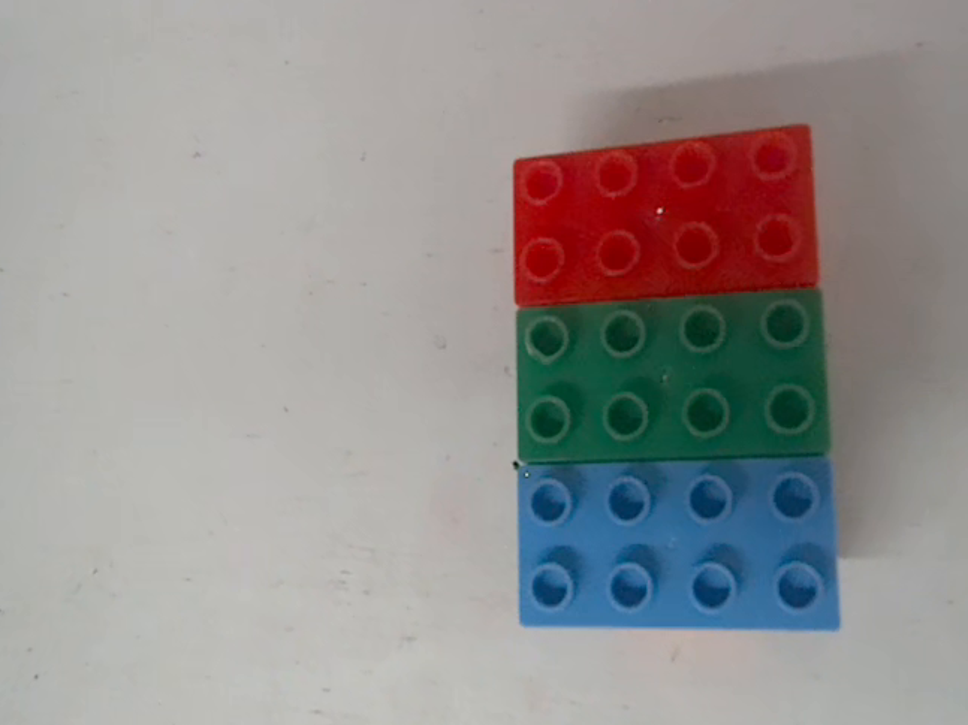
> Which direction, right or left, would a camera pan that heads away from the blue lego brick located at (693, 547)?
left
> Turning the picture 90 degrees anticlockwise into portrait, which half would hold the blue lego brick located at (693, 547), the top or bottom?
top
